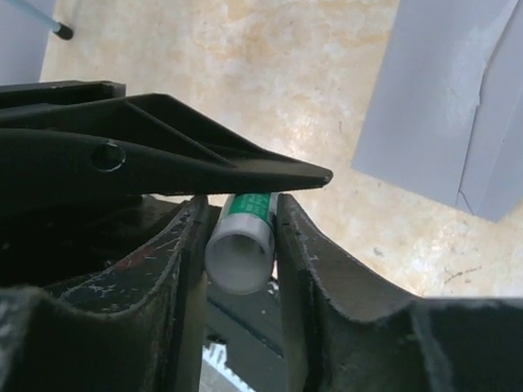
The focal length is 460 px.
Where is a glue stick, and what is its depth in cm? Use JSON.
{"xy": [241, 242], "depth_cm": 12.7}
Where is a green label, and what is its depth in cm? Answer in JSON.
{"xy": [251, 203], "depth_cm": 14.2}
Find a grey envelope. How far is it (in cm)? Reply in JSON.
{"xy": [495, 86], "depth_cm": 35.3}
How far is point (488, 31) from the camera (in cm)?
35.5
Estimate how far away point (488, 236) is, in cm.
35.9
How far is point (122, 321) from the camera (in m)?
0.047
